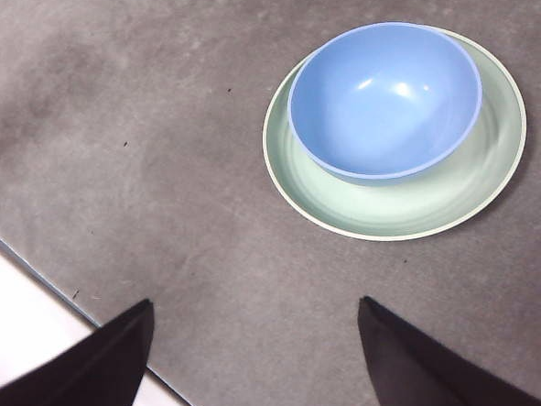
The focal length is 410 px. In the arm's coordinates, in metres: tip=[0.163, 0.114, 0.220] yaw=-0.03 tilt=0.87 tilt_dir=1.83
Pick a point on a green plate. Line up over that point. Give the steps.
Green plate: pixel (422, 206)
Going straight down, the gripper lands at: (342, 373)
Offset right in the image ~ 0.072 m
Offset up in the image ~ 0.121 m
Image right, in the arm's axes = (cos(yaw), sin(yaw)) = (cos(-0.03), sin(-0.03)) = (1.000, -0.030)
Image up, in the arm's axes = (-sin(yaw), cos(yaw)) = (0.030, 1.000)
Move = offset right * image right + offset up * image up = 0.072 * (1.000, -0.030) + 0.121 * (0.030, 1.000) = (0.076, 0.119) m
Target = tip + move = (0.163, 0.114) + (0.076, 0.119) = (0.239, 0.233) m
Distance to move = sqrt(0.076**2 + 0.119**2) = 0.141 m
Lined up already (within 0.02 m)? 0.141 >= 0.02, so no
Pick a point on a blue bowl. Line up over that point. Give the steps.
Blue bowl: pixel (385, 101)
Going straight down, the gripper lands at: (342, 373)
Offset right in the image ~ 0.057 m
Offset up in the image ~ 0.226 m
Image right, in the arm's axes = (cos(yaw), sin(yaw)) = (cos(-0.03), sin(-0.03)) = (1.000, -0.030)
Image up, in the arm's axes = (-sin(yaw), cos(yaw)) = (0.030, 1.000)
Move = offset right * image right + offset up * image up = 0.057 * (1.000, -0.030) + 0.226 * (0.030, 1.000) = (0.064, 0.224) m
Target = tip + move = (0.163, 0.114) + (0.064, 0.224) = (0.227, 0.338) m
Distance to move = sqrt(0.064**2 + 0.224**2) = 0.233 m
Lined up already (within 0.02 m)? 0.233 >= 0.02, so no
